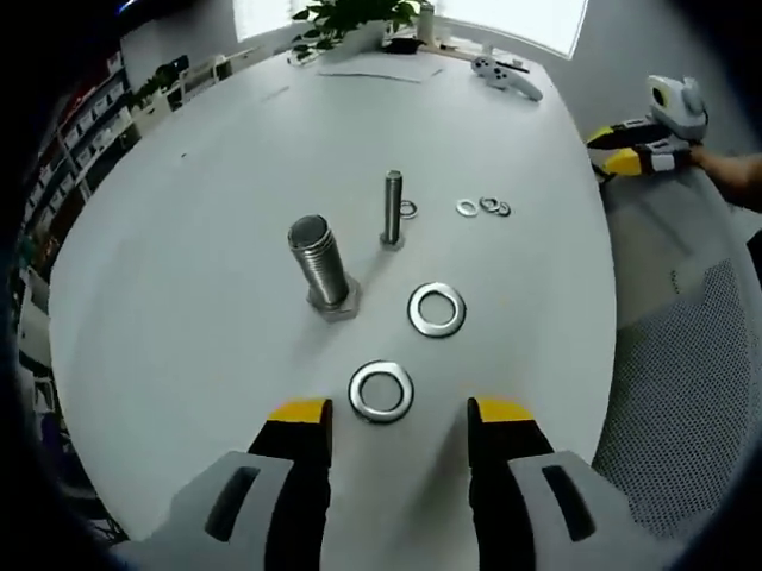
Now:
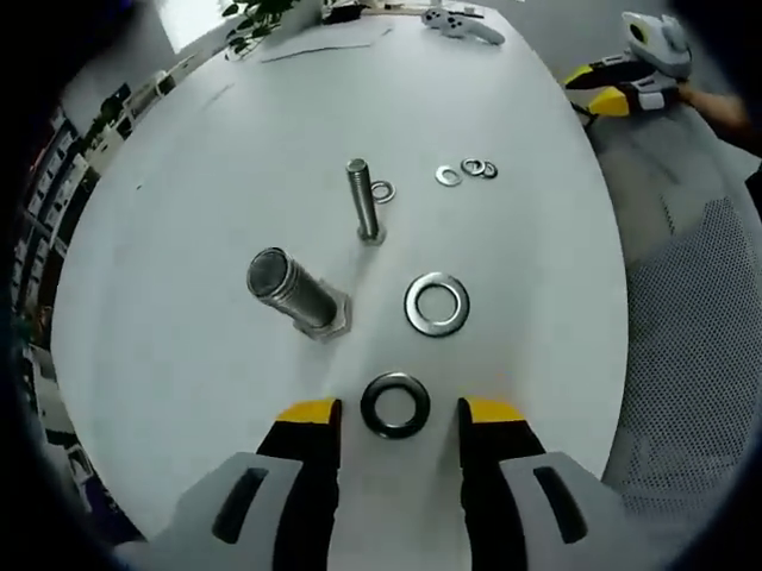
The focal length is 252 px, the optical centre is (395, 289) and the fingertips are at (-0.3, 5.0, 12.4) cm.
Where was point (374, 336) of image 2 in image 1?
[376, 325]
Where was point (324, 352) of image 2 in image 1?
[327, 332]
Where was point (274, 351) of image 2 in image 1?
[281, 321]
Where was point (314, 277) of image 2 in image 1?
[339, 254]
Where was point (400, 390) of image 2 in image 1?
[388, 378]
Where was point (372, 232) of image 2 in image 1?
[392, 238]
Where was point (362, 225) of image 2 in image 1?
[386, 230]
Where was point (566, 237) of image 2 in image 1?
[564, 275]
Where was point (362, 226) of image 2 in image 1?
[386, 231]
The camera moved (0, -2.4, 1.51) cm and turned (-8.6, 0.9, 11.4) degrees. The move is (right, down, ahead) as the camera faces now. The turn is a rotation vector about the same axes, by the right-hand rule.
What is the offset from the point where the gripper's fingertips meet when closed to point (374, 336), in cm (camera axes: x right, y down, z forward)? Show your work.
In image 1: (376, 325)
Lens distortion: small
With the camera's turn undone = (376, 325) rotated by (8.6, -0.9, -11.4) degrees = (376, 291)
Disparity in y = 291 − 336 = -45 px
Pixels from centre = 291 − 289 = 2 px
Depth = (focal length × move down − pixels from centre × move ahead) ÷ disparity = (252 × (-2.4) − 2 × 1.51) ÷ (-45) = (-604.8 − 3.02) ÷ (-45) = -607.82 ÷ (-45) = 13.5 cm
Right of the camera = (x − centre x) × depth ÷ focal length = (374 − 395) × 13.5 ÷ 252 = -1.1 cm
Down from the camera = (y − centre y) × depth ÷ focal length = (336 − 289) × 13.5 ÷ 252 = 2.5 cm
From the fingertips = (right, down, depth) − fingertips = (-1.1, 2.5, 13.5) − (-0.3, 5.0, 12.4) = (-0.8, -2.5, 1.1) cm
Between the fingers? no
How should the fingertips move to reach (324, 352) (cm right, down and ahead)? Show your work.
In image 1: (327, 332)
Lens distortion: small
With the camera's turn undone = (327, 332) rotated by (8.6, -0.9, -11.4) degrees = (330, 307)
Disparity in y = 307 − 352 = -45 px
Pixels from centre = 307 − 289 = 18 px
Depth = (focal length × move down − pixels from centre × move ahead) ÷ disparity = (252 × (-2.4) − 18 × 1.51) ÷ (-45) = (-604.8 − 27.18) ÷ (-45) = -631.98 ÷ (-45) = 14.0 cm
Right of the camera ≈ -4.2 cm
Down from the camera ≈ 3.7 cm
From the fingertips = (right, down, depth) − fingertips = (-4.2, 3.7, 14.0) − (-0.3, 5.0, 12.4) = (-3.9, -1.3, 1.6) cm
Between the fingers? no
